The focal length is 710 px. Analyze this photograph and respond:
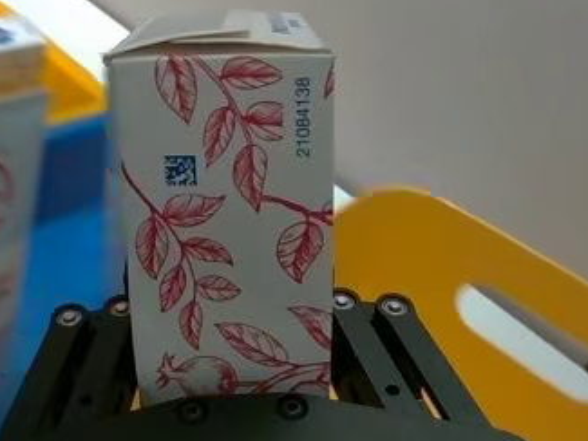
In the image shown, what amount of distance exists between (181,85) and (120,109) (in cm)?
1.1

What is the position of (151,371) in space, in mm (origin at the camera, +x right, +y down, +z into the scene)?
(-27, 29, 135)

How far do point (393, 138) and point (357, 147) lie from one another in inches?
1.36

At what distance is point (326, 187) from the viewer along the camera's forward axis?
125mm

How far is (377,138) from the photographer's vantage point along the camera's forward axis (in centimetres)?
53.8

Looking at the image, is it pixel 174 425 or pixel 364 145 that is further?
pixel 364 145

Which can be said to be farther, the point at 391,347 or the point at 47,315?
the point at 47,315

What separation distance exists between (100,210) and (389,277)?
0.676ft

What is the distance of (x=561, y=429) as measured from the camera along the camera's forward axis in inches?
13.74

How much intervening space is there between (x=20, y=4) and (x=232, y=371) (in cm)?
63.8

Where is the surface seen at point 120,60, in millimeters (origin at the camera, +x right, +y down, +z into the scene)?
(-28, -26, 113)

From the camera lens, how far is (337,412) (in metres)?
0.124

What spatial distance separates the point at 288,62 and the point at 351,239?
0.835 ft

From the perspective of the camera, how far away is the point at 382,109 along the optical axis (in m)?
0.526

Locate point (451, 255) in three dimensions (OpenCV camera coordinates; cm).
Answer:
(7.4, 1.6, 35.6)

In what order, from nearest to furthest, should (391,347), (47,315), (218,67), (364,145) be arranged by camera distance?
(218,67)
(391,347)
(47,315)
(364,145)

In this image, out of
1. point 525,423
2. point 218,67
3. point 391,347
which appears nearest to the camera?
point 218,67

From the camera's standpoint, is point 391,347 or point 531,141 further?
point 531,141

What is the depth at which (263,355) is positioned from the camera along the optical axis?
0.135 m

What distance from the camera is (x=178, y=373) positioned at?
0.135m

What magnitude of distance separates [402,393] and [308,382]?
18mm

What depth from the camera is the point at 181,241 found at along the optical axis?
0.126 m

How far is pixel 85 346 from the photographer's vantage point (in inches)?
5.80
